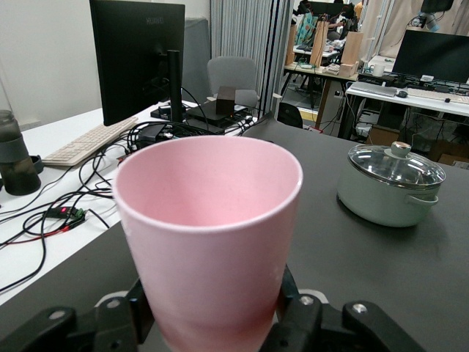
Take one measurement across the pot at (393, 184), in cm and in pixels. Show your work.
Real size ≈ 19.5 cm
Opposite edges: (376, 223), (402, 150)
Apparent size = √((402 - 376)² + (223 - 150)²) = 77 px
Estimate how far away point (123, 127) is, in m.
1.123
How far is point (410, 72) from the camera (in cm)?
217.7
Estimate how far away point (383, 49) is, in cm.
323.4
